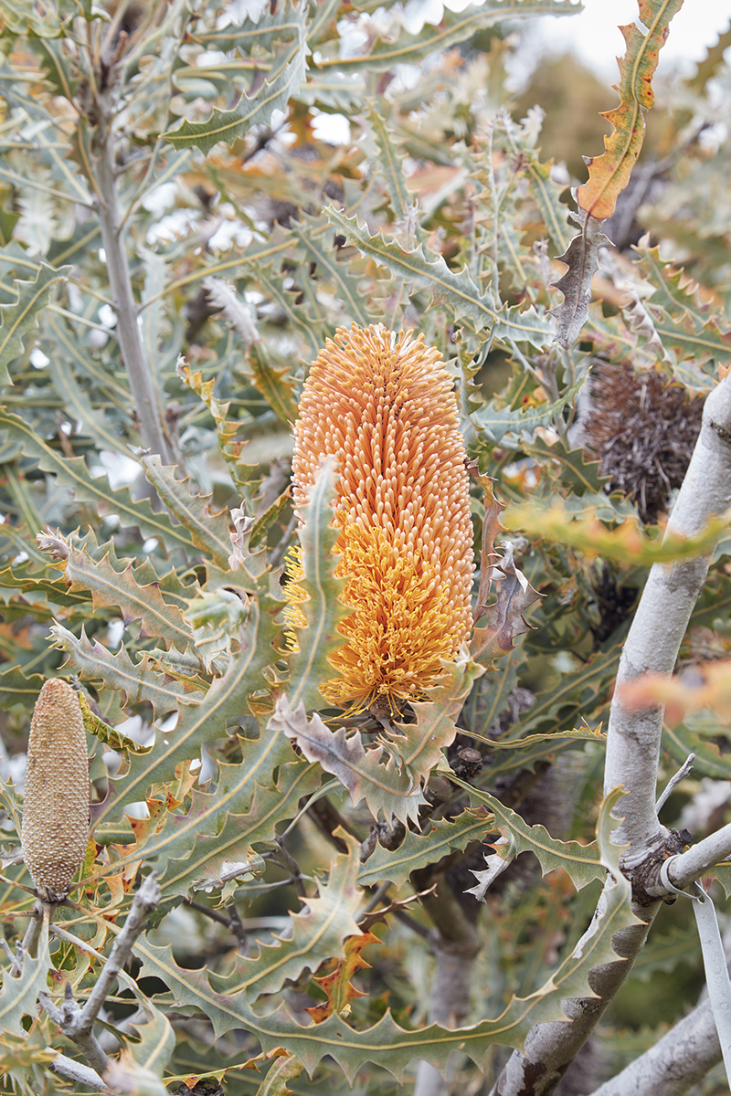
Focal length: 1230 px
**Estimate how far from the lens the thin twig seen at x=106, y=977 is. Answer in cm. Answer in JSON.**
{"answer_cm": 45.2}

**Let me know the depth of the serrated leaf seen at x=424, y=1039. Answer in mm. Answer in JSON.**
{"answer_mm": 464}

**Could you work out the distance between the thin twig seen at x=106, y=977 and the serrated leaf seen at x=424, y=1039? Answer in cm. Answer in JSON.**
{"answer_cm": 12.1}

